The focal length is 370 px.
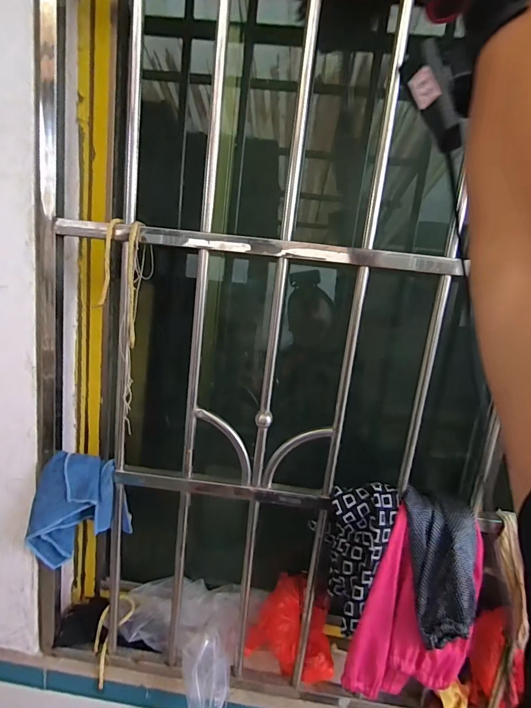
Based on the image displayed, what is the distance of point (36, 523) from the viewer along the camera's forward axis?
58.3 centimetres

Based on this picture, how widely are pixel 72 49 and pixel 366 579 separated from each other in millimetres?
905

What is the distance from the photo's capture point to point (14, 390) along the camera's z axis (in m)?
0.602

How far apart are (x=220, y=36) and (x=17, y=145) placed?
0.310m

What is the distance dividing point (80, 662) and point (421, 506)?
67.9 cm

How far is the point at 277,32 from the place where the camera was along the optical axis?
64.5 cm

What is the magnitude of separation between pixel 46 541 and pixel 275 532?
602mm

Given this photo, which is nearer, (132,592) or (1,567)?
(1,567)

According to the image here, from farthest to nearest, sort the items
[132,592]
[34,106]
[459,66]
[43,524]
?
[132,592]
[43,524]
[34,106]
[459,66]

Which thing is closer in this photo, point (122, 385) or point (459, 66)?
point (459, 66)

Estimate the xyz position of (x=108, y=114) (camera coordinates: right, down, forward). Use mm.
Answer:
(-248, -378, 591)

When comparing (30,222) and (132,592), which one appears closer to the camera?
(30,222)

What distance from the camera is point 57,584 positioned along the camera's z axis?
0.653 meters

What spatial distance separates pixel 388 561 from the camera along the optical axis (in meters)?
0.549

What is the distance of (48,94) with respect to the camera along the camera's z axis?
0.508m

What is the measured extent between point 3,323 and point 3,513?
1.058ft

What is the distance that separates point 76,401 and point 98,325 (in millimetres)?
146

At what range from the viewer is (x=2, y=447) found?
621 millimetres

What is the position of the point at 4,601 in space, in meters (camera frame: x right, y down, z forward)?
(-0.465, 0.440, 0.668)

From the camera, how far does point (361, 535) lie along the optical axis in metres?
0.572

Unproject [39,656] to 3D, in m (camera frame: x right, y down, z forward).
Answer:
(-0.405, 0.543, 0.672)

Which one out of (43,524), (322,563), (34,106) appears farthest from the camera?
(322,563)

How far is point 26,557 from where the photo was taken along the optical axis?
64.7 centimetres
